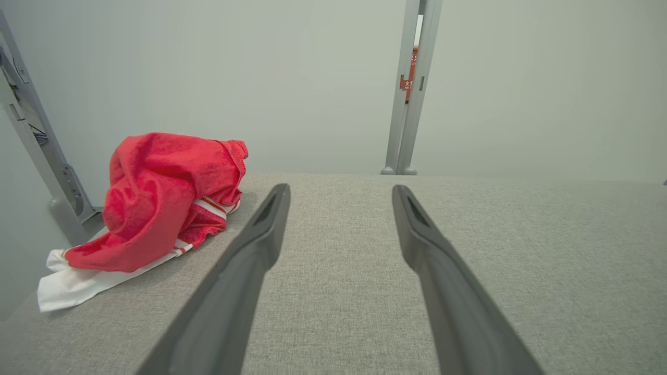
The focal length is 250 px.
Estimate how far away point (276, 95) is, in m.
0.657
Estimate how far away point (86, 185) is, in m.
0.766
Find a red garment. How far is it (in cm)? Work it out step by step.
Location: (172, 170)
Endpoints: (150, 262), (163, 133)
Span in the image = √((163 - 150)² + (262 - 133)²) = 130 px
Actual span ≈ 13.1 cm
Distance from the camera = focal length · actual span / span in the image = 250 · 13.1 / 130 = 25.2 cm
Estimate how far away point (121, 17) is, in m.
0.561
